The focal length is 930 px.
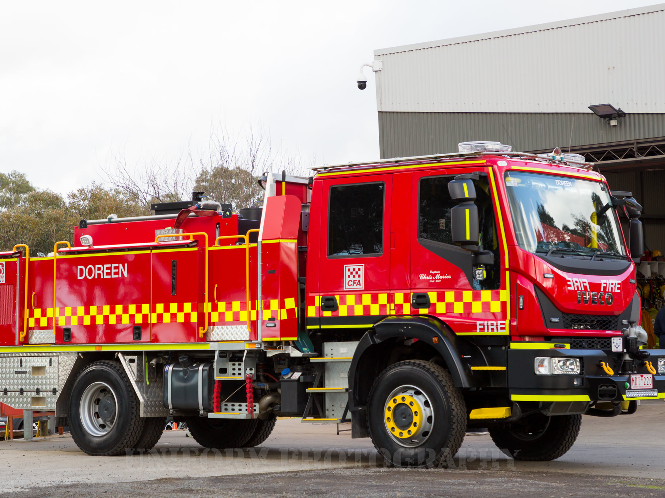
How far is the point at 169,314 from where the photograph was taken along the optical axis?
1086cm

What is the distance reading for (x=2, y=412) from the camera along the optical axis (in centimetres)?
1884

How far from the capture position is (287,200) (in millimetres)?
10198

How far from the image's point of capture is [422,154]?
66.3 ft

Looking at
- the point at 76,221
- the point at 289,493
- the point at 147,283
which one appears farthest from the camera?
the point at 76,221

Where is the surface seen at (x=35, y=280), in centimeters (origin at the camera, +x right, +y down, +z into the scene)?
(-383, 41, 1201)

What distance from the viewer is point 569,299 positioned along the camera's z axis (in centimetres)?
857

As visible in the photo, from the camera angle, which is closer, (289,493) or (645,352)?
(289,493)

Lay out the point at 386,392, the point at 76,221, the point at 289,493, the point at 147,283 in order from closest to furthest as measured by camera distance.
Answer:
the point at 289,493 < the point at 386,392 < the point at 147,283 < the point at 76,221

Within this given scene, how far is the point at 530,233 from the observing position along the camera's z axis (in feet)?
28.7

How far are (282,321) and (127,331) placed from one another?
2.26 meters

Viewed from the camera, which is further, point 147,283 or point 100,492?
point 147,283

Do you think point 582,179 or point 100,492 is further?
point 582,179

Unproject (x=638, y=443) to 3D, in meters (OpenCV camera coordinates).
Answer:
(3.99, 2.55, 12.24)

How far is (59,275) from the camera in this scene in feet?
38.5

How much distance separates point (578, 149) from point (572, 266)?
1010cm

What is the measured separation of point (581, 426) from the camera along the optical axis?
585 inches

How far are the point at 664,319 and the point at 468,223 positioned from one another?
908 centimetres

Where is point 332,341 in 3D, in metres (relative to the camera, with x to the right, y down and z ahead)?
(0.00, 0.98, 9.83)

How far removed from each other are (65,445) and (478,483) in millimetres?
7850

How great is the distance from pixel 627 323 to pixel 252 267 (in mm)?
3963

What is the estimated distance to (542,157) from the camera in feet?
30.9

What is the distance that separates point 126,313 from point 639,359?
583 cm
